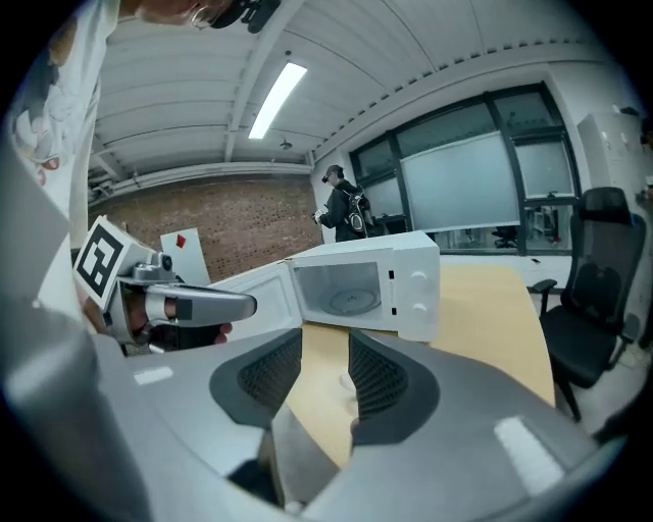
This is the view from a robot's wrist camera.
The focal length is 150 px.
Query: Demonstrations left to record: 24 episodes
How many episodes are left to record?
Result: 24 episodes
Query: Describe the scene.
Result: A gripper with dark ridged fingers points at a light wooden table holding a white microwave with its door open. Another gripper device with a black-and-white marker is on the left, and a person in dark clothes stands in the background. The room has a brick wall, large dark-framed windows and a black office chair on the right.
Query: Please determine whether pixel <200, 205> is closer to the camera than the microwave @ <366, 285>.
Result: No
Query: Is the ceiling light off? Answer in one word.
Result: No
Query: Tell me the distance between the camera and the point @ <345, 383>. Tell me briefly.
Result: The camera is 0.27 m from the point @ <345, 383>.
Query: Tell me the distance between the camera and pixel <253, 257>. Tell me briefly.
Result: The depth is 2.75 m.
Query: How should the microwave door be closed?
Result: Push the door gently around its hinge until it latches, keeping fingers and grippers out of the gap.
